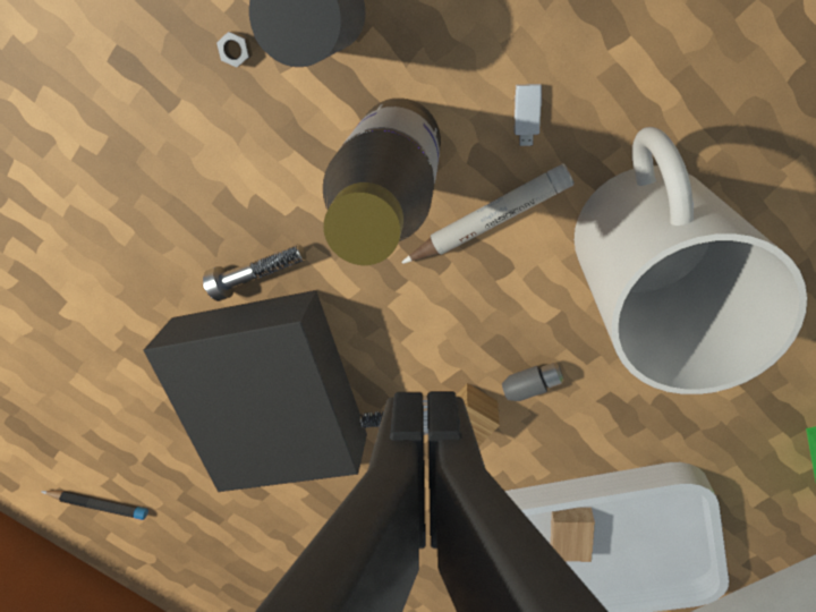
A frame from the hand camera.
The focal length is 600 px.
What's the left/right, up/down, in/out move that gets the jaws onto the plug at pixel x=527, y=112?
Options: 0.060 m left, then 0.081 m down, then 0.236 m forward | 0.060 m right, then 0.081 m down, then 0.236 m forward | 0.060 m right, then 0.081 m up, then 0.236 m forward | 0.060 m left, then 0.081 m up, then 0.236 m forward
0.060 m right, then 0.081 m up, then 0.236 m forward

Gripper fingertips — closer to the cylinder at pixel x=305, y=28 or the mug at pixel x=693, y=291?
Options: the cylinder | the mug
the cylinder

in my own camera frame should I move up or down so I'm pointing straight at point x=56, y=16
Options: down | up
up

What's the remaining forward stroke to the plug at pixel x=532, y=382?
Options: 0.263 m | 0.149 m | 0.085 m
0.263 m

